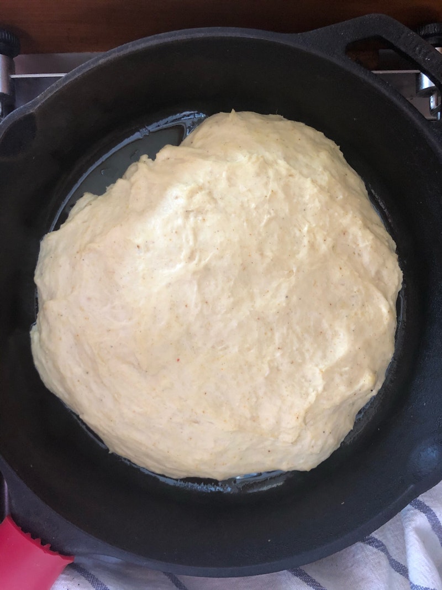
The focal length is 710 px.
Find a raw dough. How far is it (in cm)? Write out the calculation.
Position in the image: (222, 301)
Edges: (81, 416), (361, 186)
Span in pixels = √((361 - 81)² + (416 - 186)²) = 362 px
Actual span ≈ 22.0 cm
Distance = focal length × actual span / span in pixels = 710 × 22.0 / 362 = 43.1 cm
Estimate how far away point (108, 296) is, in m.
0.43
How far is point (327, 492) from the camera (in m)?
0.48
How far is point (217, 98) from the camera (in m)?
0.49
